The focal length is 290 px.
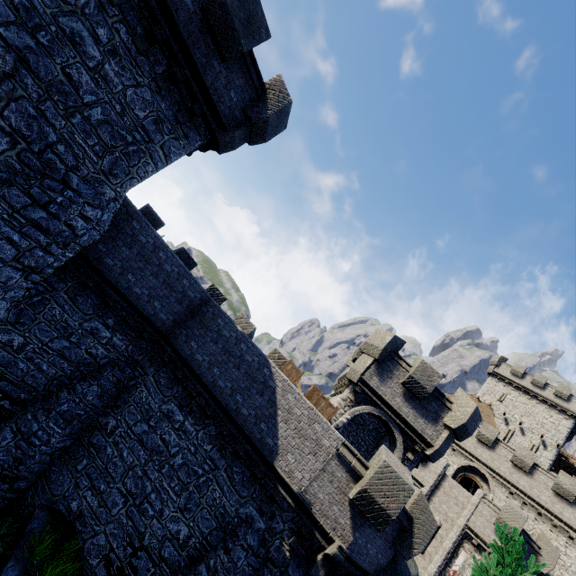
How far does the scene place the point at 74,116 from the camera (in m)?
7.97

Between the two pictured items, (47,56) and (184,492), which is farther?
(184,492)

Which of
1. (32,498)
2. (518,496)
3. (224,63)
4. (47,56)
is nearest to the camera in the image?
(47,56)

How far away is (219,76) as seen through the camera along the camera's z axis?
30.7ft

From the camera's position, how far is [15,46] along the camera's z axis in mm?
6910

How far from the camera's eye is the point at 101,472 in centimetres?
1111

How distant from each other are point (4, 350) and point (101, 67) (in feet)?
33.4

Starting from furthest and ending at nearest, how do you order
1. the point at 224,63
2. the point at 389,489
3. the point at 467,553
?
the point at 467,553 → the point at 389,489 → the point at 224,63

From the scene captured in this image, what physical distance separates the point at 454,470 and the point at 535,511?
6085 millimetres

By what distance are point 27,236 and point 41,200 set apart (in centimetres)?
107

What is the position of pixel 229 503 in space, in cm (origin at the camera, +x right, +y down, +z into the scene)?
(-220, 803, 1073)

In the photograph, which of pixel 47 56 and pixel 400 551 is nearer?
pixel 47 56

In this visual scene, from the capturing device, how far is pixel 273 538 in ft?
33.9

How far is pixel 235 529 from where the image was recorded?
1037 cm

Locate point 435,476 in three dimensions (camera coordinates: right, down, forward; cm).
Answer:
(1242, 1592, 2431)

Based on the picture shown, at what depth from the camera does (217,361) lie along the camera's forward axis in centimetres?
1234

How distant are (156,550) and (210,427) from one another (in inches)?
164

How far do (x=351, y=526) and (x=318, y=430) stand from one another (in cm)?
322

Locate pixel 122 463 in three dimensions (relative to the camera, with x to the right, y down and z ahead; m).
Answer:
(-6.44, 6.86, 11.23)

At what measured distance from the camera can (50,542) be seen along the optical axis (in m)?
9.61

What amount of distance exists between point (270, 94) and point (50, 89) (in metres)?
6.57

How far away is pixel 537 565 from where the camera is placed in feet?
20.4

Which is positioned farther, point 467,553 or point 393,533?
point 467,553
